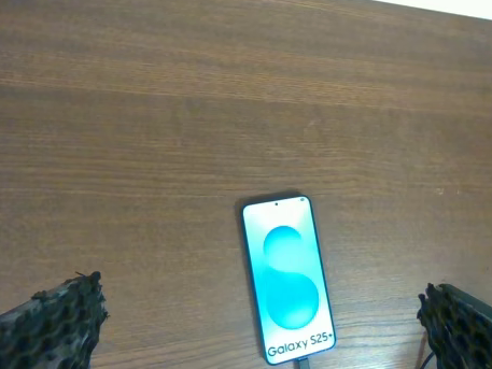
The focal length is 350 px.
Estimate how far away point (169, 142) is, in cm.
35.0
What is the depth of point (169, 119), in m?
0.354
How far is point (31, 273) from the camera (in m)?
0.300
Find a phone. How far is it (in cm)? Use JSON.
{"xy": [280, 228], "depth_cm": 35.7}
